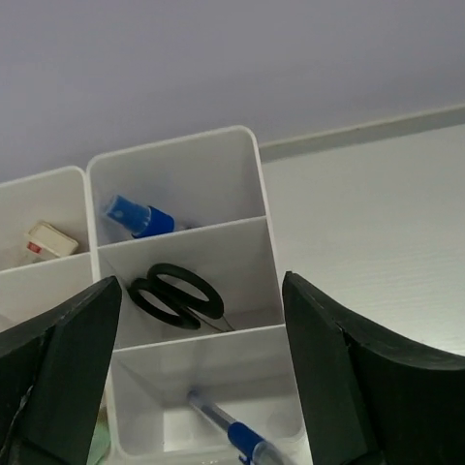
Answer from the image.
The tray near <182, 232> sits 2.4 inches from the gripper's fingertips.
Ignoring sideways offset, the eraser near <49, 242> is ahead of the fingertips along the gripper's pointing direction by 2.9 inches.
Aligning the TCP with the eraser near <49, 242> requires a shift to the left.
